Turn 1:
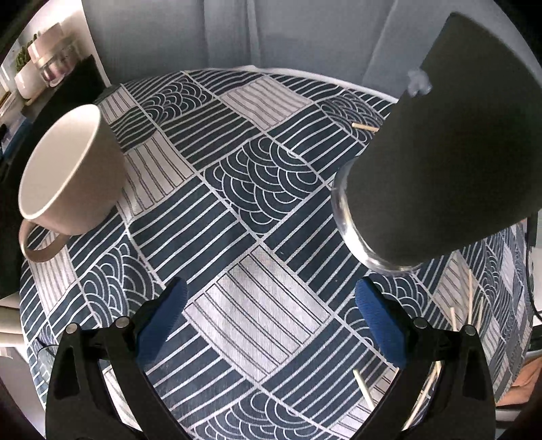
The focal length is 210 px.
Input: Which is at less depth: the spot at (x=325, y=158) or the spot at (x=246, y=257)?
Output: the spot at (x=246, y=257)
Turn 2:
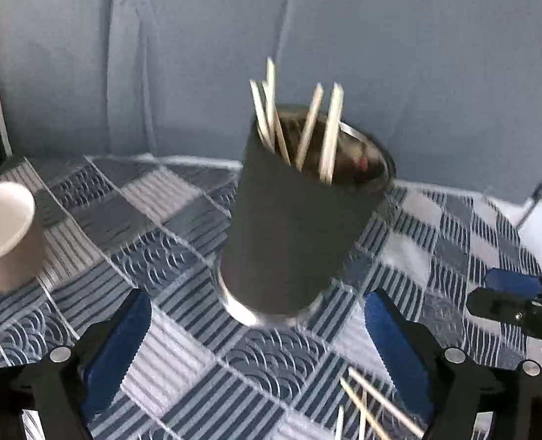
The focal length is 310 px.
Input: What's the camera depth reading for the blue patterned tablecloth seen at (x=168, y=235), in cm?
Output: approximately 31.5 cm
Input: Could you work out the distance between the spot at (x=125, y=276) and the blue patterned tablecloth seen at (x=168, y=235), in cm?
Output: approximately 6.9 cm
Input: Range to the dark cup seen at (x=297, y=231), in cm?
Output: approximately 19.5 cm
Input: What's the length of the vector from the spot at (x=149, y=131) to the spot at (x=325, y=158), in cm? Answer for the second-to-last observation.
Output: approximately 17.6 cm
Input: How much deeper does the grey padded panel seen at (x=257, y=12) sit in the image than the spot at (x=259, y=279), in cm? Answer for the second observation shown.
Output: approximately 4.5 cm
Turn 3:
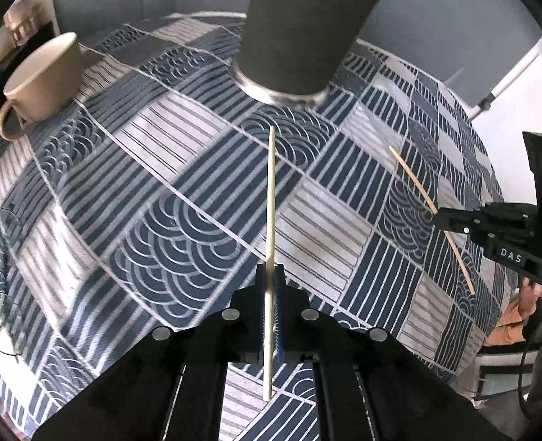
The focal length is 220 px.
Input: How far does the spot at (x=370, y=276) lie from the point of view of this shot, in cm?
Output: approximately 16.2 cm
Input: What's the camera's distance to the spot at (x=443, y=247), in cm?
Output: approximately 19.8 cm
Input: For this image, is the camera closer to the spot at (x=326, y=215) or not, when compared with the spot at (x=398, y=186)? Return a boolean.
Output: true
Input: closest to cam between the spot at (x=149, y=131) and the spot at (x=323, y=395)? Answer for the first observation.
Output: the spot at (x=323, y=395)
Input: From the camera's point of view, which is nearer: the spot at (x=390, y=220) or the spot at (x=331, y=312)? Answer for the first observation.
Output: the spot at (x=390, y=220)
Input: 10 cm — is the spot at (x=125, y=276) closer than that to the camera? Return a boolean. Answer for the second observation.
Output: false
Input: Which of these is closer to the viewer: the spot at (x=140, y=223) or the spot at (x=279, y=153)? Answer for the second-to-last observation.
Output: the spot at (x=279, y=153)
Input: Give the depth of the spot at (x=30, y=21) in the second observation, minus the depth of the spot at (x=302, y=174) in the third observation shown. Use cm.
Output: 4.4 cm
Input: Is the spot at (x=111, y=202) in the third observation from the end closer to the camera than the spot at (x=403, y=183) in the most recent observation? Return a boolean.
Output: true
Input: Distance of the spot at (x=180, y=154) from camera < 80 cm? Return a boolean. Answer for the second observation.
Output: true
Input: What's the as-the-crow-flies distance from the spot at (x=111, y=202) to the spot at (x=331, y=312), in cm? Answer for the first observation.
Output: approximately 18.7 cm
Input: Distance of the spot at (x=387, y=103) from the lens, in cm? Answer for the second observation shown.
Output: approximately 39.2 cm
